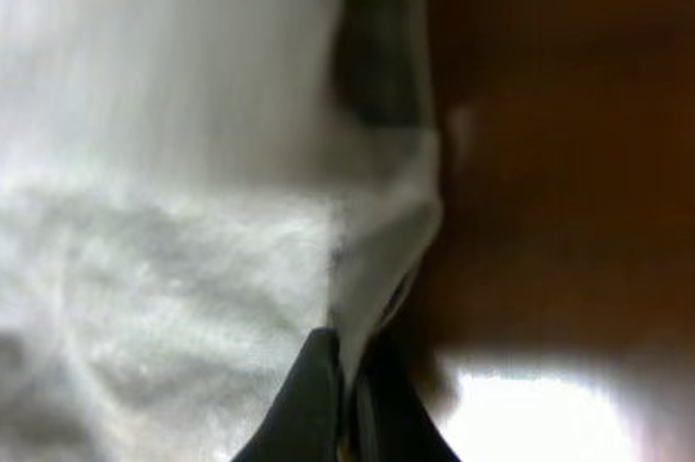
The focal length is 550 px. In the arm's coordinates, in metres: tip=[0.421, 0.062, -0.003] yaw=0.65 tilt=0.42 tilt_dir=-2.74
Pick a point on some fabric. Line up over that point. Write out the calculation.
Fabric: at (121, 181)
Spot straight below the gripper: (368, 339)
Gap right in the picture ~ -0.061 m
Gap up in the picture ~ 0.022 m
Picture right, in the arm's axes = (cos(yaw), sin(yaw)) = (cos(0.65), sin(0.65)) = (0.796, 0.605)
Picture up, in the arm's axes = (-sin(yaw), cos(yaw)) = (-0.605, 0.796)
Move = gap right * picture right + gap up * picture up = -0.061 * (0.796, 0.605) + 0.022 * (-0.605, 0.796) = (-0.062, -0.019) m
Target = tip + move = (0.421, 0.062) + (-0.062, -0.019) = (0.359, 0.043) m
Length of the move = sqrt((-0.062)**2 + (-0.019)**2) = 0.065 m
Already lined up (within 0.02 m)? 0.065 >= 0.02, so no
